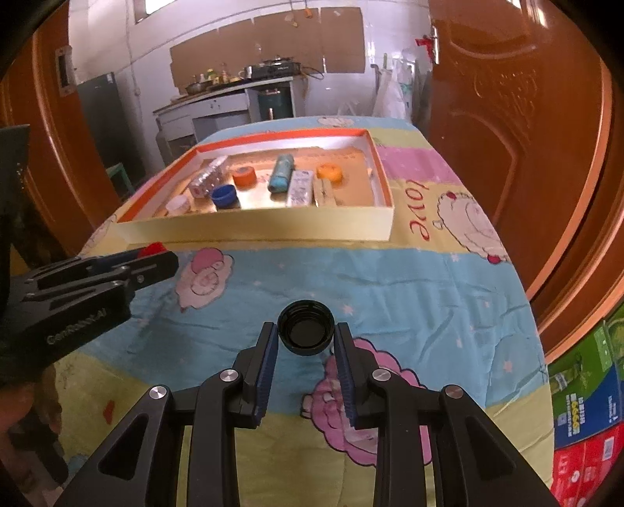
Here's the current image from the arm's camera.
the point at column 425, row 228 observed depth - 202 millimetres
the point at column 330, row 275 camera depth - 174 millimetres
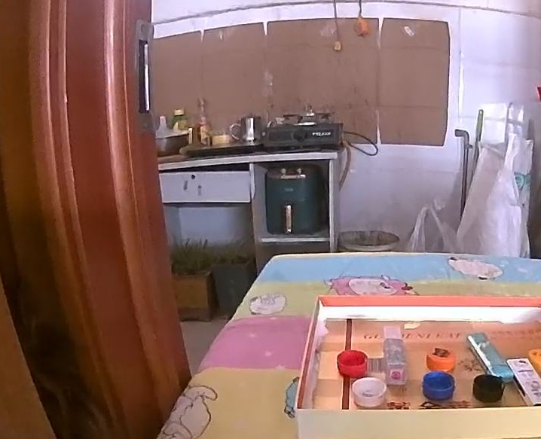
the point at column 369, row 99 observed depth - 2233 millimetres
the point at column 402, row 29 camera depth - 2133 millimetres
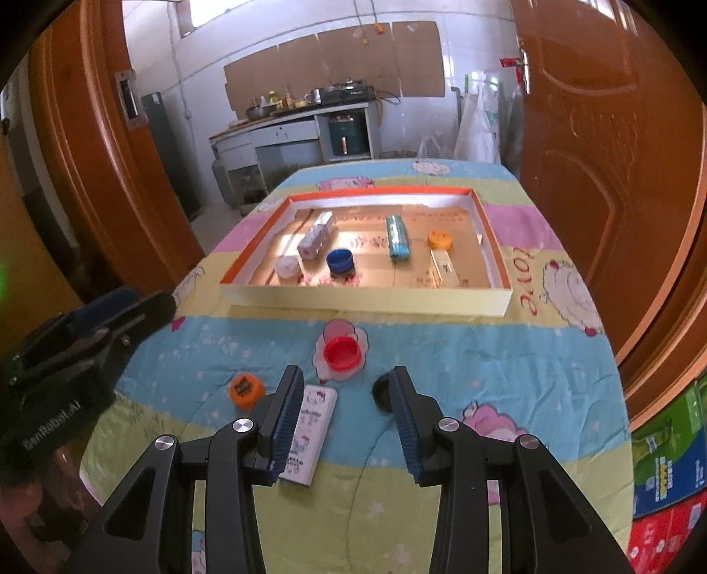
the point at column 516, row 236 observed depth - 314 millimetres
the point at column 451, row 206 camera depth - 374 millimetres
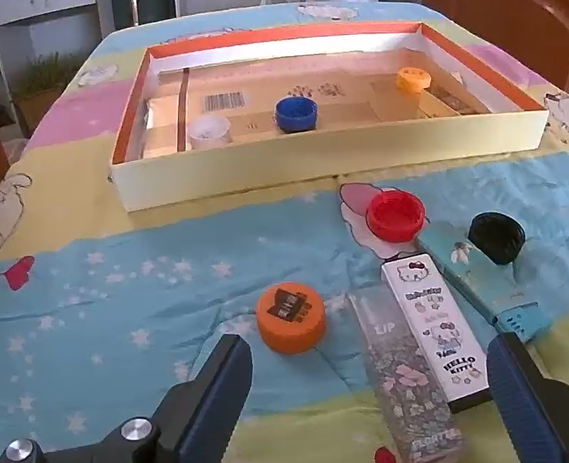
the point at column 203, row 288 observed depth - 208 millimetres
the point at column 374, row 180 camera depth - 262 millimetres
